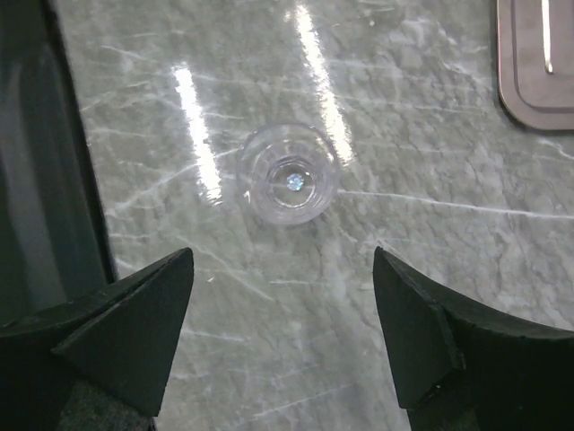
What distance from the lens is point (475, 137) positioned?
10.97 inches

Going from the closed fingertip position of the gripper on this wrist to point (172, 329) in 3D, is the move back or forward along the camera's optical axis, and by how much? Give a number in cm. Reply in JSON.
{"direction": "back", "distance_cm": 2.6}

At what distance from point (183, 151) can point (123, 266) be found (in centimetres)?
10.7

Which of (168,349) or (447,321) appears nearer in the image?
(447,321)

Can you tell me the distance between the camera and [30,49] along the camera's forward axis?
0.982 ft

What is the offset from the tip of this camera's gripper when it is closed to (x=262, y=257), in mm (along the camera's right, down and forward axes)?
(-20, 17, 134)

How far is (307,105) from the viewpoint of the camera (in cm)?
28.7

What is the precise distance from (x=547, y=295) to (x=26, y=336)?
324mm

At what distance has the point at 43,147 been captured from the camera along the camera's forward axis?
29.4 cm

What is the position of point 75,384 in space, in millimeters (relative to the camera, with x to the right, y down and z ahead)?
(-44, 34, 70)

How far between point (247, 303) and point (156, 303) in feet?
0.587

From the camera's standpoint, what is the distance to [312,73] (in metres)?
0.288

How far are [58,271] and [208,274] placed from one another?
0.411ft

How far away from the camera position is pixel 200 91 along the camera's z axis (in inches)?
11.51

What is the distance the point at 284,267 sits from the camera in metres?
0.282

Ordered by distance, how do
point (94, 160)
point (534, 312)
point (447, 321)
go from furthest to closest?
point (94, 160)
point (534, 312)
point (447, 321)

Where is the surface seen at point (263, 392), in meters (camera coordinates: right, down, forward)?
(-0.024, 0.142, 0.279)

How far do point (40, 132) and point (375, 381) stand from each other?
342 millimetres

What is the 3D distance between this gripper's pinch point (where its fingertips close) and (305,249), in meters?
0.134

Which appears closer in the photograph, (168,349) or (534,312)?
(168,349)

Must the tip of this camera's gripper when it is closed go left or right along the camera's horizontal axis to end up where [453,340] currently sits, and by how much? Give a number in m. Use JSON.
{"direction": "right", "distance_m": 0.038}

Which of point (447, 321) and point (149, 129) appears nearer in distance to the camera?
point (447, 321)

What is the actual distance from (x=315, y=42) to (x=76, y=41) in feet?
0.672

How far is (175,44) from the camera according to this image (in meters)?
0.295

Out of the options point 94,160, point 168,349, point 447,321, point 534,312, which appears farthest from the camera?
point 94,160

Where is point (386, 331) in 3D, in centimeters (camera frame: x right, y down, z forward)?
(3.3, 4.2, 12.5)

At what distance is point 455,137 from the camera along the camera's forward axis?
11.00 inches
